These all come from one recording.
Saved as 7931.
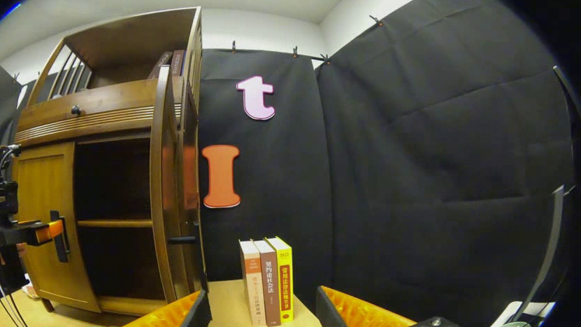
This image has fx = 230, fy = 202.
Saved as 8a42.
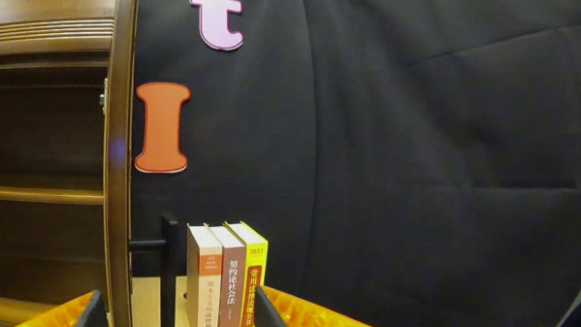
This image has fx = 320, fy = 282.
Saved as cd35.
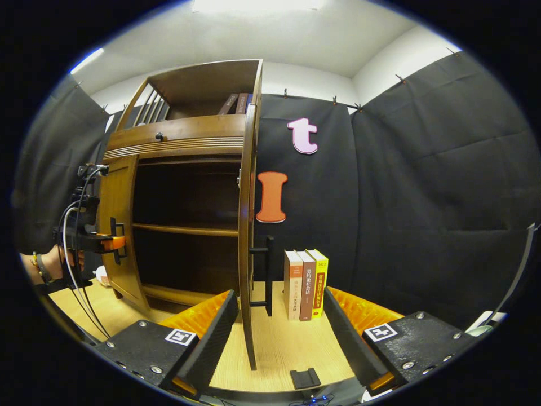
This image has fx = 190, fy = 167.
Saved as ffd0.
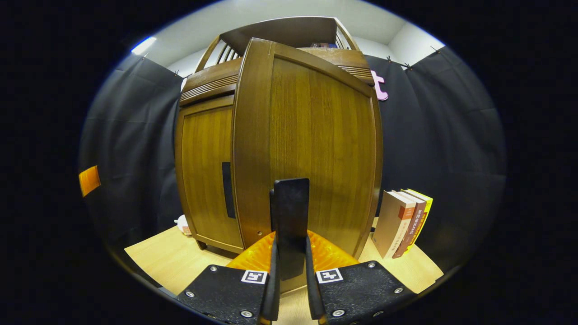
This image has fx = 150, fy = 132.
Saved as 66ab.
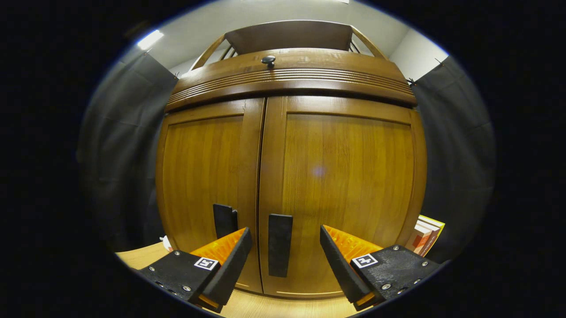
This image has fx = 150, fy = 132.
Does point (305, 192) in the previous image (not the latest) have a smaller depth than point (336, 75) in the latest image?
Yep.
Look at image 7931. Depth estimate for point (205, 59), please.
~30.9cm.
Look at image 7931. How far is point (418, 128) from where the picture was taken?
~21.9cm.
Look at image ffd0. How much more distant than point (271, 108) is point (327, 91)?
~3.7cm.
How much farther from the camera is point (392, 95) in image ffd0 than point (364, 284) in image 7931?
39.0cm.
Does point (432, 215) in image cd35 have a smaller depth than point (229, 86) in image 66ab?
Yep.
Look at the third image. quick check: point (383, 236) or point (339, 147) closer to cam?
Point (383, 236).
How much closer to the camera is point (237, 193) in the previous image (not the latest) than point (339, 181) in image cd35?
15.6cm.
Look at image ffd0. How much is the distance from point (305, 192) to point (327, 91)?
~16.5cm.
